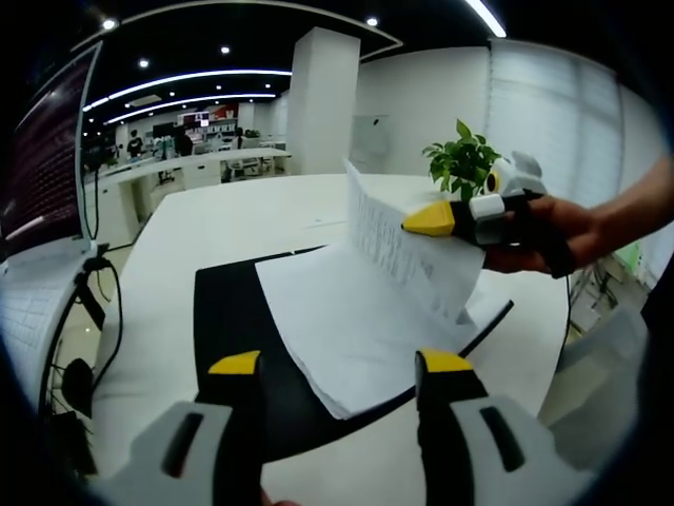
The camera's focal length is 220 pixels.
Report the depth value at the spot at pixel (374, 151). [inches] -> 127.7
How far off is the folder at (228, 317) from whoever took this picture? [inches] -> 10.2
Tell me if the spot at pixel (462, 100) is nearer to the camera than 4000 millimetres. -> yes
